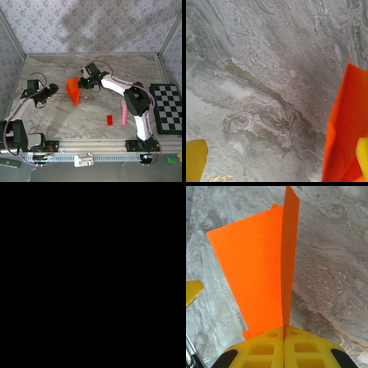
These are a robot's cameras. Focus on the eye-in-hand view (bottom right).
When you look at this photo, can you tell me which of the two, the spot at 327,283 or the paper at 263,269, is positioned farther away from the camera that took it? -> The spot at 327,283.
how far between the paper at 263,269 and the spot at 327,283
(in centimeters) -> About 9.8 cm.
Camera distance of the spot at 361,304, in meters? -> About 0.145 m.
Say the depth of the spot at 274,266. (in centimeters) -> About 9.4 cm.
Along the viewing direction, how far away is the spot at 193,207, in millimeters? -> About 422 mm.
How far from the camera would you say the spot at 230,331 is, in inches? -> About 12.2 in.
